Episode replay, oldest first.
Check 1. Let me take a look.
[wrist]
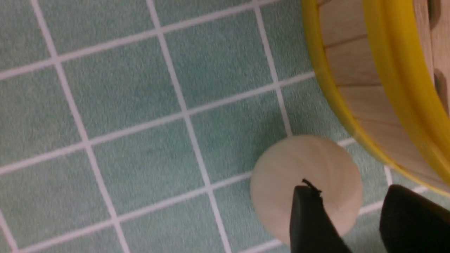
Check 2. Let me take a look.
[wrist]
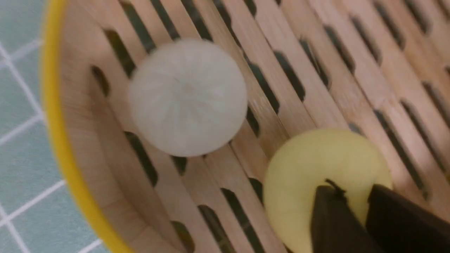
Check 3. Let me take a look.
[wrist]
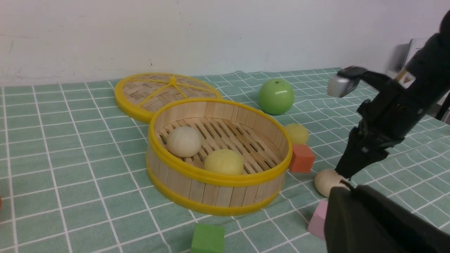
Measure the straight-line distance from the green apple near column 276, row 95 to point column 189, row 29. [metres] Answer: 0.262 m
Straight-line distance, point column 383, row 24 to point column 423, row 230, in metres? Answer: 1.184 m
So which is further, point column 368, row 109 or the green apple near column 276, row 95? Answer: the green apple near column 276, row 95
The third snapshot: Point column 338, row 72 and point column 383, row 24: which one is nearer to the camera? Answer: point column 338, row 72
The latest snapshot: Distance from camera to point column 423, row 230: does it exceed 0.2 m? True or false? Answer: false
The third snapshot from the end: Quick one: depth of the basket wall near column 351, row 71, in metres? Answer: 0.131 m
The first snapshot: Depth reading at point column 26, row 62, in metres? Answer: 0.142 m
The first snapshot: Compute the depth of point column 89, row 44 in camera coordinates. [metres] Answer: 0.145 m
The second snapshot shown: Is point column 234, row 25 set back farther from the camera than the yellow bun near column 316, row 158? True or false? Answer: true
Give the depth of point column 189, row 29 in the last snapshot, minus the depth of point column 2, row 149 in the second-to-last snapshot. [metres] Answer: 0.555 m
